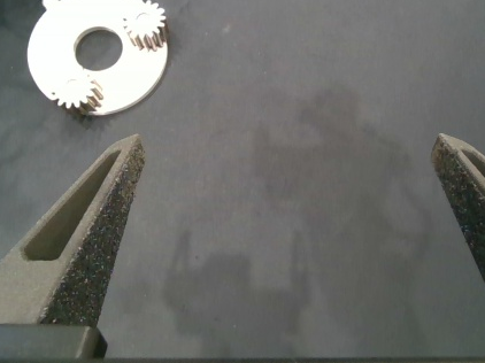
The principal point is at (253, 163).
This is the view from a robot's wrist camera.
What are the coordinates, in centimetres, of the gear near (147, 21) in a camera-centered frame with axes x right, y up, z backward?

(-10.6, 14.2, -37.1)

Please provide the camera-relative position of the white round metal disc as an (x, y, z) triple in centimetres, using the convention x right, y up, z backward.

(-16.6, 16.0, -38.6)

